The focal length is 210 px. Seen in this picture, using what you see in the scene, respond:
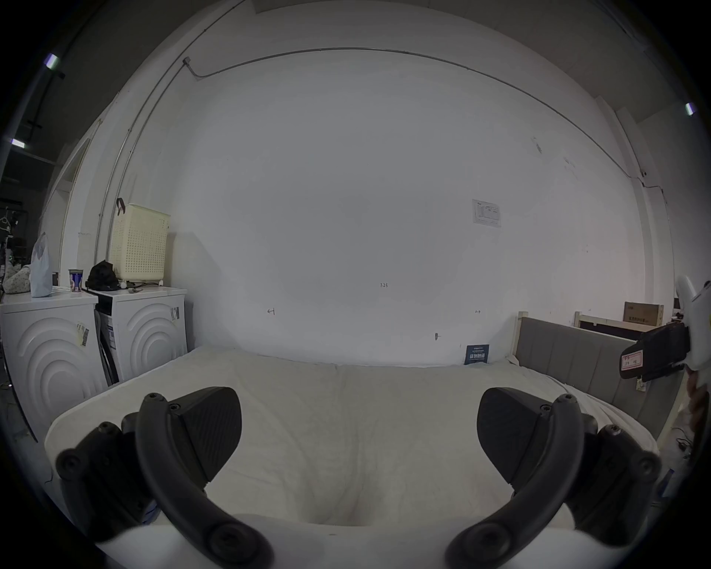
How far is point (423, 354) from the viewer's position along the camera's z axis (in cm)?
116.9

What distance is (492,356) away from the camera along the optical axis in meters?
1.17

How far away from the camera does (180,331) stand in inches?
39.33

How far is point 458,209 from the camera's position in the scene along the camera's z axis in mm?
1163

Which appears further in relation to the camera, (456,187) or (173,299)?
(456,187)

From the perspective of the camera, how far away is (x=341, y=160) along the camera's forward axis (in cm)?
115.6

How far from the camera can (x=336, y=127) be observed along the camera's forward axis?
1149 mm

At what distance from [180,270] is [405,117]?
75.67 inches

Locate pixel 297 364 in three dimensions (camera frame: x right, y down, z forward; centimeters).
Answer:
(-31.0, 41.7, 103.6)

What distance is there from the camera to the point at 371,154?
1155 millimetres

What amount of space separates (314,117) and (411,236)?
107.6cm

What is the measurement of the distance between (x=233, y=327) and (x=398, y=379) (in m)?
1.02

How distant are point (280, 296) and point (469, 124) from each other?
1.83 m

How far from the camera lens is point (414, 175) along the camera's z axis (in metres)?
1.16

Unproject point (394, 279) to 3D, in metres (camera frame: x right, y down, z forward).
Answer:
(0.216, -0.029, 1.168)

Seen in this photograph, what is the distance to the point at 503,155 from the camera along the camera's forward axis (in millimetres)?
1152

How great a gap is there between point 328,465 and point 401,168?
1434 mm

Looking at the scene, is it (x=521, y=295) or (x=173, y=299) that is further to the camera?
(x=521, y=295)

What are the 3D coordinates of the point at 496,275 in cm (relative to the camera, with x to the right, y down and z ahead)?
(90.1, -6.0, 116.9)

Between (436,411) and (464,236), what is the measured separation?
99.0 centimetres
